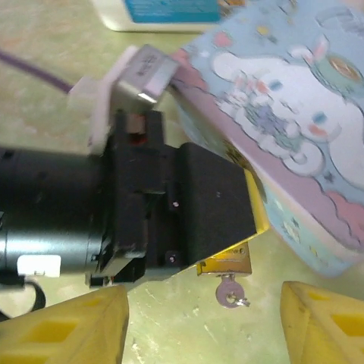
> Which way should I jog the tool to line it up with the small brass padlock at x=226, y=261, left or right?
right
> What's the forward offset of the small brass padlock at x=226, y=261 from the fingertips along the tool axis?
approx. 5.6 cm
